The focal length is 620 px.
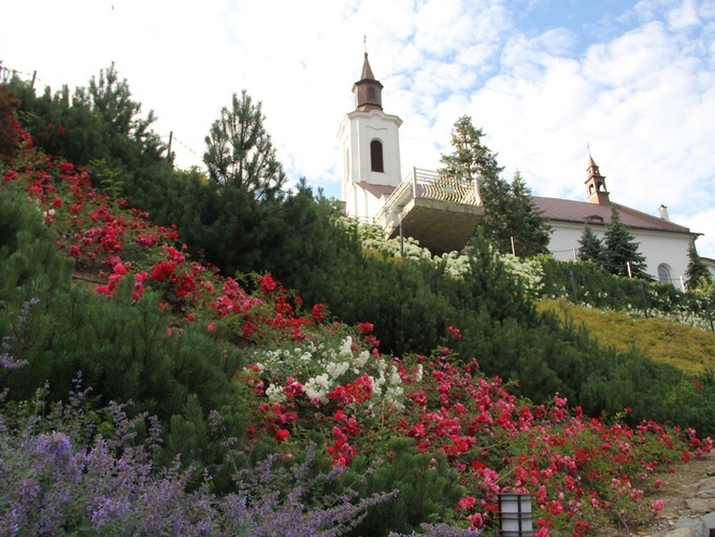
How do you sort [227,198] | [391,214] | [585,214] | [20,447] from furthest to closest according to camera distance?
[585,214] → [391,214] → [227,198] → [20,447]

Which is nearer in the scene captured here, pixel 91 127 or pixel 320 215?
pixel 320 215

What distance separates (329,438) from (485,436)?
1425mm

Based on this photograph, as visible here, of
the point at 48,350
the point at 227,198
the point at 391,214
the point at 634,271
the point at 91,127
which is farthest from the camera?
the point at 634,271

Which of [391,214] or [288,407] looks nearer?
[288,407]

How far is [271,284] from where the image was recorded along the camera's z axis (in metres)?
6.13

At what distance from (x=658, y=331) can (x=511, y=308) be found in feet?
27.3

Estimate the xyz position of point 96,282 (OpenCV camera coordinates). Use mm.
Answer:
(-2205, 118, 5236)

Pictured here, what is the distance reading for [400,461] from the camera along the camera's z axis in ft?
9.91

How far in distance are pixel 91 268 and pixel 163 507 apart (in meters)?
4.32

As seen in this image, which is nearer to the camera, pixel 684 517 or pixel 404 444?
pixel 404 444

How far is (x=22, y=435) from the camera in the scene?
6.32ft

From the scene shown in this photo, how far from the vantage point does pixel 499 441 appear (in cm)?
461

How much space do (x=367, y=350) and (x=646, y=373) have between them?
4691 mm

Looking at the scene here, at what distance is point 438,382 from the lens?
555 cm

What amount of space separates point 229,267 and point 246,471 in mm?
4232

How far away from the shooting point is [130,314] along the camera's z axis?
3.28 metres

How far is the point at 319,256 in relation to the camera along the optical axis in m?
7.17

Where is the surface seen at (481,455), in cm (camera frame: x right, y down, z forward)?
(88, 134, 443)

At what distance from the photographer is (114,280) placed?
4482 millimetres

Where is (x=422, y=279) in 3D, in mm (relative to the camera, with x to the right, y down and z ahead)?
(768, 128, 7386)

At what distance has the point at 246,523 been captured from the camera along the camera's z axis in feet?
6.15

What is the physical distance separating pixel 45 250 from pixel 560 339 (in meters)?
6.01
